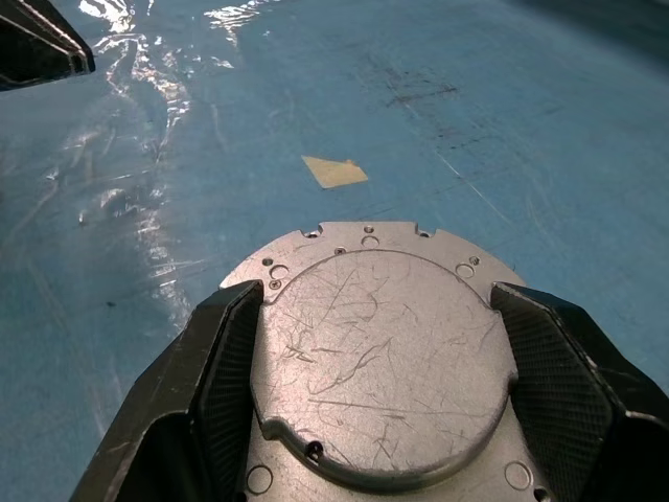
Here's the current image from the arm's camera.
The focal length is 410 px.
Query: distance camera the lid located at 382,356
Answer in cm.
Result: The lid located at 382,356 sits about 8.7 cm away.
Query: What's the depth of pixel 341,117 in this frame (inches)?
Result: 9.5 in or so.
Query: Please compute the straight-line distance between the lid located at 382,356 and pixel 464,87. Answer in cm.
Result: Straight line: 23.8 cm.
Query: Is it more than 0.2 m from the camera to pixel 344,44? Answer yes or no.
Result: Yes
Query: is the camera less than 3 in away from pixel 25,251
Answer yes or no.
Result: No
